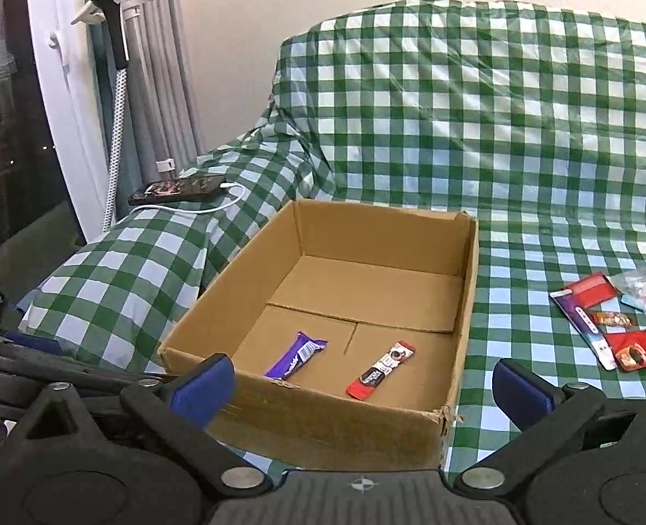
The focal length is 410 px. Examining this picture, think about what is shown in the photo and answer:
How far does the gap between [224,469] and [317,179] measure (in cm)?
81.6

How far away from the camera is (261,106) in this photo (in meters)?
1.098

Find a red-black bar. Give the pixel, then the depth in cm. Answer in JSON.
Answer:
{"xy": [382, 370], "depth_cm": 44.6}

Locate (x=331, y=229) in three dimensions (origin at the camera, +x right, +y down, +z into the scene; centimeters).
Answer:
(1.3, -5.2, 63.8)

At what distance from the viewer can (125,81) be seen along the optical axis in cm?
79.6

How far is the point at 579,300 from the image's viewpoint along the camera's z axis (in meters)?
0.528

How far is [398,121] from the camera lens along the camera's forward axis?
0.778 meters

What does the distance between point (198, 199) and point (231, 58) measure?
66.6 centimetres

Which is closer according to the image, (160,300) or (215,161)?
(160,300)

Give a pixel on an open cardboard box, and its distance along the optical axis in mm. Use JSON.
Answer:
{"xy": [469, 302], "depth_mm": 389}

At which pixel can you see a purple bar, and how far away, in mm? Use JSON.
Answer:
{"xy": [295, 355], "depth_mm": 457}

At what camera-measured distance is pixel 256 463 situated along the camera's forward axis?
39.9 cm

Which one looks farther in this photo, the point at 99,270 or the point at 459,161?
the point at 459,161

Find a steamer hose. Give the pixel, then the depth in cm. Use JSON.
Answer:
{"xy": [114, 40], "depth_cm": 73.4}

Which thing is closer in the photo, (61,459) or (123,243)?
(61,459)

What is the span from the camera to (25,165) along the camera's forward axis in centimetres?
101.1

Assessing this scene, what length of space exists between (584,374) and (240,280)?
0.457m

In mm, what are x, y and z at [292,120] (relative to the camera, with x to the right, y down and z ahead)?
(-69, -303, 836)

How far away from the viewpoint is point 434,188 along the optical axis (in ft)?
2.613

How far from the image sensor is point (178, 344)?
1.325ft

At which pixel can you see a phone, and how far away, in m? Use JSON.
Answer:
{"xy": [177, 188], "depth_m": 0.627}

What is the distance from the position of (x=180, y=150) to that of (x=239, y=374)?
96.1 cm
